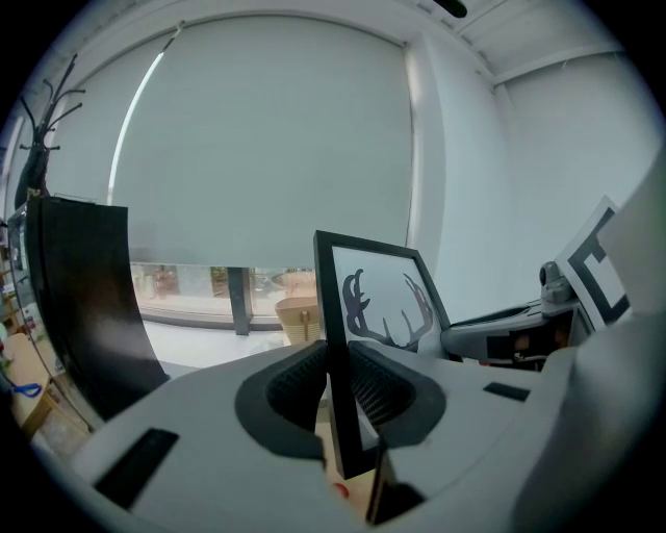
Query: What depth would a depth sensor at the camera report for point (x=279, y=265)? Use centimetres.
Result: 65
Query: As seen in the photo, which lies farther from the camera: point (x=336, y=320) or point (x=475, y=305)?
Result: point (x=475, y=305)
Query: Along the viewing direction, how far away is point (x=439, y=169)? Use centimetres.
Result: 61
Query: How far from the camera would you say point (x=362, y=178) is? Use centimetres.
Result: 67
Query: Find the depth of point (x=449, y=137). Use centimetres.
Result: 54
